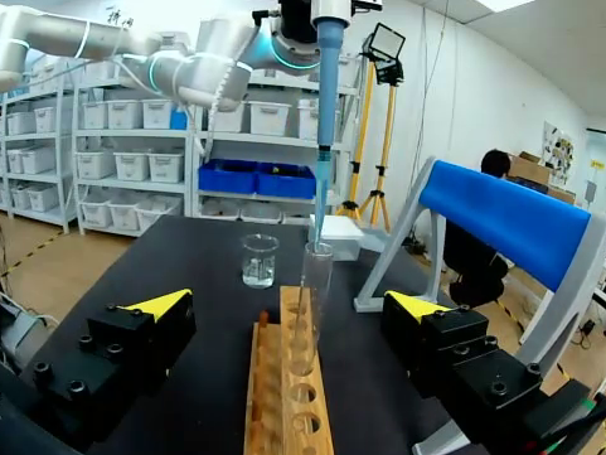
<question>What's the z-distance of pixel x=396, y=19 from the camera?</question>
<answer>192.1 cm</answer>
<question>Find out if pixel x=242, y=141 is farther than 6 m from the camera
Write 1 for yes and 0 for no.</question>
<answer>0</answer>
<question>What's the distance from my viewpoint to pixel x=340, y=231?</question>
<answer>61.0 cm</answer>
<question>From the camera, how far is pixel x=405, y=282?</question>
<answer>53.6 cm</answer>
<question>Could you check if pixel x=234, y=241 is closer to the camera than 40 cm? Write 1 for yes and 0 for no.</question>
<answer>0</answer>
